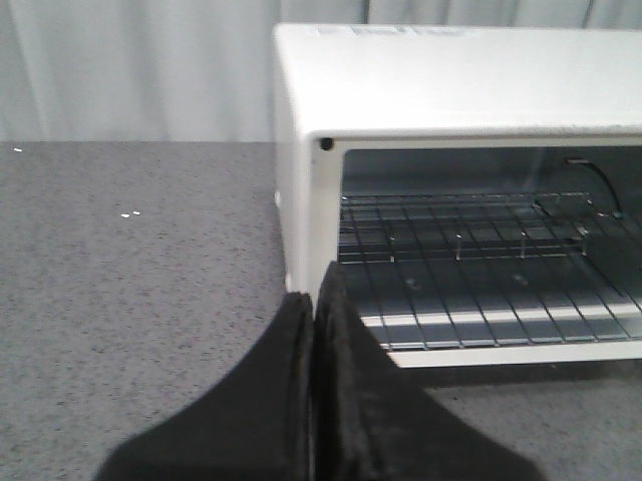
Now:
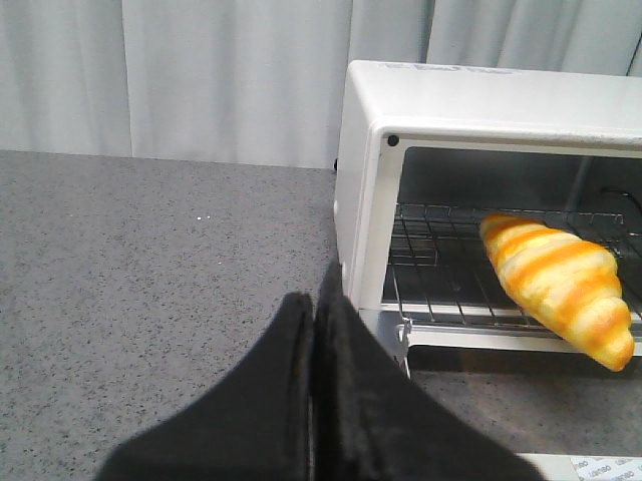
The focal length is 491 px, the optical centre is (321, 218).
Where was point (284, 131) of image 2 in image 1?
[219, 102]
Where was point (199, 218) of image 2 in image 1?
[125, 216]
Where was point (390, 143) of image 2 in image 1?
[324, 147]
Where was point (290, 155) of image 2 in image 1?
[229, 128]
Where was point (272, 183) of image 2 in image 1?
[210, 164]
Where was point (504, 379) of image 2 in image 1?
[470, 392]
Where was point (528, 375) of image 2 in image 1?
[496, 383]
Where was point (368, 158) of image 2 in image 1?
[299, 167]
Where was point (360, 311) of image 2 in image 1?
hidden
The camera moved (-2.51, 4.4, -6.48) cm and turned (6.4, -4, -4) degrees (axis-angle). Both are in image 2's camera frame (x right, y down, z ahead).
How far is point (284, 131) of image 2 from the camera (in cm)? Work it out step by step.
Same point in image 1: (219, 102)
Lens distortion: small
Corrected for the turn = (219, 102) rotated by (-6.4, 4, 4) degrees = (262, 154)
Disparity in y = 154 - 131 = 23 px
Pixels from centre = 154 - 218 = -64 px
Depth = (focal length * move down - pixels from centre * move ahead) / disparity = (491 * 4.4 - (-64) * (-6.48)) / 23 = (2160.4 - 414.72) / 23 = 1745.68 / 23 = 75.9 cm
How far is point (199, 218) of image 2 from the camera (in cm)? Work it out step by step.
Same point in image 1: (125, 216)
Lens distortion: small
Corrected for the turn = (125, 216) rotated by (-6.4, 4, 4) degrees = (162, 258)
Disparity in y = 258 - 218 = 40 px
Pixels from centre = 258 - 218 = 40 px
Depth = (focal length * move down - pixels from centre * move ahead) / disparity = (491 * 4.4 - 40 * (-6.48)) / 40 = (2160.4 - (-259.2)) / 40 = 2419.6 / 40 = 60.5 cm
